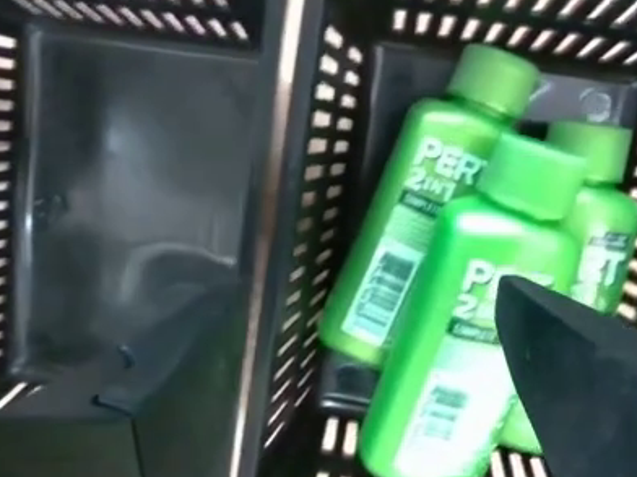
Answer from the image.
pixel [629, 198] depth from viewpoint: 13.9 cm
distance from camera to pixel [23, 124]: 18.5 cm
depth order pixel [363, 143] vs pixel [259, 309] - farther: pixel [363, 143]
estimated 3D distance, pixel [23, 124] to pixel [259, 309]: 11.5 cm
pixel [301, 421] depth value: 17.9 cm
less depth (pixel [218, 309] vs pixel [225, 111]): pixel [218, 309]
